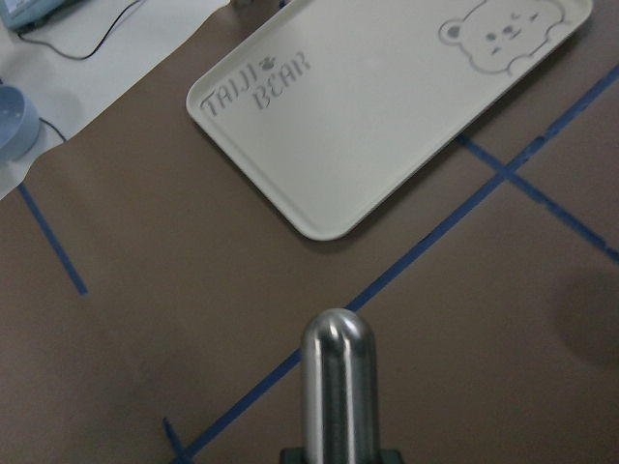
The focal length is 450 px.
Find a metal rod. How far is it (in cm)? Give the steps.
Pixel: (338, 352)
Endpoints: (303, 387), (376, 386)
Apparent size = √((376 − 303)² + (387 − 386)²) = 73 px
True size ≈ 2.2 cm
Distance from the camera = focal length × true size ÷ apparent size = 450 × 2.2 ÷ 73 = 13.6 cm
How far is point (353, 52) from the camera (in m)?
0.497
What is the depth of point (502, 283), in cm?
38.2
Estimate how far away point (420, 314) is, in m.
0.391
